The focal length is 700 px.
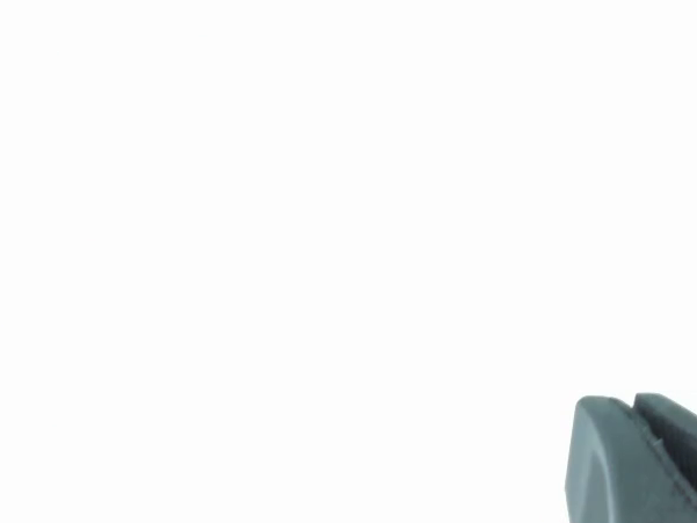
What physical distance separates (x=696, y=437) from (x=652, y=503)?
0.064ft

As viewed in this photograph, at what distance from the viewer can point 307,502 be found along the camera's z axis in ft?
1.944

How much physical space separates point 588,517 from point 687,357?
1.764 feet

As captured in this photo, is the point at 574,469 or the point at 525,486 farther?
the point at 525,486

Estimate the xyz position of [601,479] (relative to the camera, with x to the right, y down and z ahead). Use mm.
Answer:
(33, 29, 93)

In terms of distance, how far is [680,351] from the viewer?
57.9 centimetres

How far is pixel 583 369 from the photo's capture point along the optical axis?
22.83 inches

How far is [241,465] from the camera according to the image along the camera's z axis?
1.928ft

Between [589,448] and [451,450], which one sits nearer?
[589,448]

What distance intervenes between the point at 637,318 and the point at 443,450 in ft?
0.632

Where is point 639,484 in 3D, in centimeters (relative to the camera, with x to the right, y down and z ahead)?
(3.4, 2.6, 8.2)

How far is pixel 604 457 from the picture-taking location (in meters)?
0.091

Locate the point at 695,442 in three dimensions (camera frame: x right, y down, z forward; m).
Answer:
(0.045, 0.024, 0.092)

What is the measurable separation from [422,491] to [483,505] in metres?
0.053

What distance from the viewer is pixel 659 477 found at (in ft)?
0.275

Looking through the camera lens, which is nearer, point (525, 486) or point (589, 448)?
point (589, 448)

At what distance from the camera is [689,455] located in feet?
0.297

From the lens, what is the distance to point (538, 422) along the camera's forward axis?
0.587 meters

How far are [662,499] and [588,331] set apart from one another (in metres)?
0.523

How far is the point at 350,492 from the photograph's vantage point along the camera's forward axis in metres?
0.593

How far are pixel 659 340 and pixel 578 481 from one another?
1.697ft
